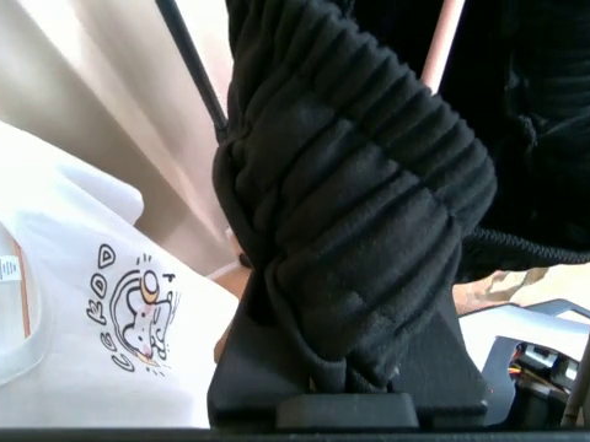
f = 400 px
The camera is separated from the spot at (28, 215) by 41cm.
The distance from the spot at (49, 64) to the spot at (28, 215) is 26cm.
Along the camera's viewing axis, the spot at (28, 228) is 40cm out.
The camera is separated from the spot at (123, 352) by 50cm.
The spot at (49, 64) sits 54cm from the camera.
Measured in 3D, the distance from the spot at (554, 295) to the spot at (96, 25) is 137cm.
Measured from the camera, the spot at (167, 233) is 105cm away.
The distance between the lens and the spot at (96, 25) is 62cm.
